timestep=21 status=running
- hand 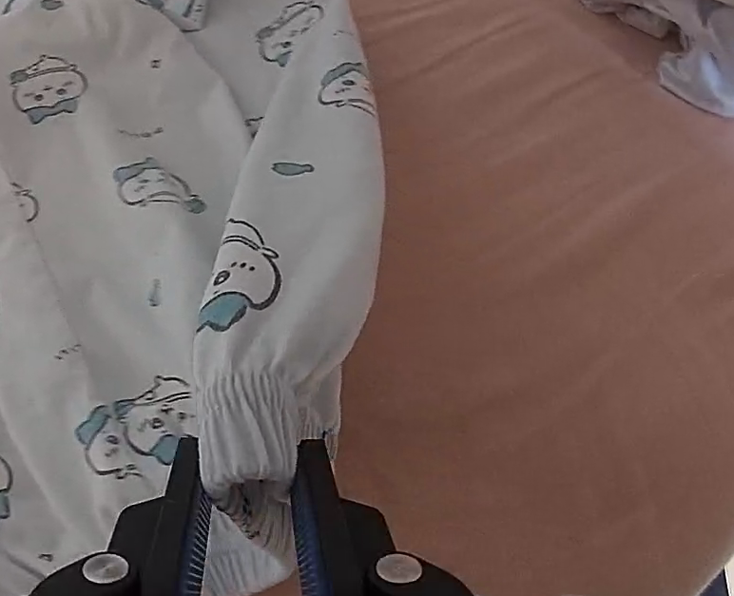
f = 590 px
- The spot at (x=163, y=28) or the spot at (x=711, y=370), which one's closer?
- the spot at (x=711, y=370)
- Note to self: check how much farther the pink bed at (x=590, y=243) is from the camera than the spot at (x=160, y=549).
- 5.5 in
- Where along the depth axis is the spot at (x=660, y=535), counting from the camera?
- 6.7 in
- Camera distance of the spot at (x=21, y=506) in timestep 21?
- 6.1 in
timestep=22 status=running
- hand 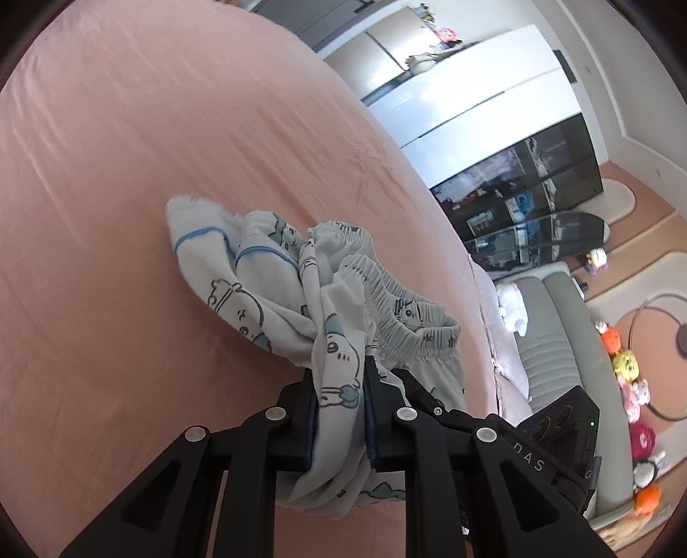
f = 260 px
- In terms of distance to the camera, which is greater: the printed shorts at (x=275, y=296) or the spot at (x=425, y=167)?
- the spot at (x=425, y=167)
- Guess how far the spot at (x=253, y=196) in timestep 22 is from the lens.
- 8.3 in
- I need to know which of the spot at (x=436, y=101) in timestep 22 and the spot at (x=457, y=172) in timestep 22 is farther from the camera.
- the spot at (x=457, y=172) in timestep 22
